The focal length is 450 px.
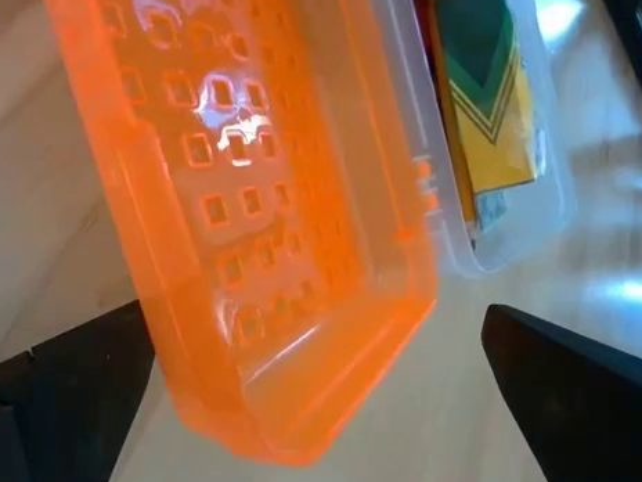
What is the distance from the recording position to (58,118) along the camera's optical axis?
12.3 centimetres

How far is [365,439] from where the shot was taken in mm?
194

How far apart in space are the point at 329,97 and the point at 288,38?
26 mm

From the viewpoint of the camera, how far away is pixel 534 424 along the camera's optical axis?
9.1cm

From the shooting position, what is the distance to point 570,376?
0.081 meters

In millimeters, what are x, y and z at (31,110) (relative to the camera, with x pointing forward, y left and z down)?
(118, 81, -37)

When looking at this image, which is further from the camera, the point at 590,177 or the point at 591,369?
the point at 590,177

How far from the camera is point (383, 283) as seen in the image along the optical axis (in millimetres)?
186

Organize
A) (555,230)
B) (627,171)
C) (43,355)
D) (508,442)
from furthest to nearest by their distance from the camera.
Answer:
(627,171), (555,230), (508,442), (43,355)

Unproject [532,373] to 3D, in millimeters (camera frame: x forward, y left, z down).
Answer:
(91, -41, 26)

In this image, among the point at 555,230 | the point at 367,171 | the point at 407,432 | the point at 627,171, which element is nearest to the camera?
the point at 367,171

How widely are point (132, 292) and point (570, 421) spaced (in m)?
0.114

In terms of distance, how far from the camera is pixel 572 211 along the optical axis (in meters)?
0.379

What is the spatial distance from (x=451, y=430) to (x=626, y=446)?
0.592 feet

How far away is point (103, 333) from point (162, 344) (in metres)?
0.023

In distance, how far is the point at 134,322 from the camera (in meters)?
0.088

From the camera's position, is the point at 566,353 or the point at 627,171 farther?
the point at 627,171

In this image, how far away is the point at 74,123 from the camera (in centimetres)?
12.6

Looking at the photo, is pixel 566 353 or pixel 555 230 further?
pixel 555 230

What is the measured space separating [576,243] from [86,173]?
373 millimetres

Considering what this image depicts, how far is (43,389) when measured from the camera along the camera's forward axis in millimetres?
60

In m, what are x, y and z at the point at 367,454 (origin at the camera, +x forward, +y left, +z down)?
(0.194, -0.019, 0.092)

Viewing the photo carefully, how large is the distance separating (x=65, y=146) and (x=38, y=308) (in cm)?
4.7
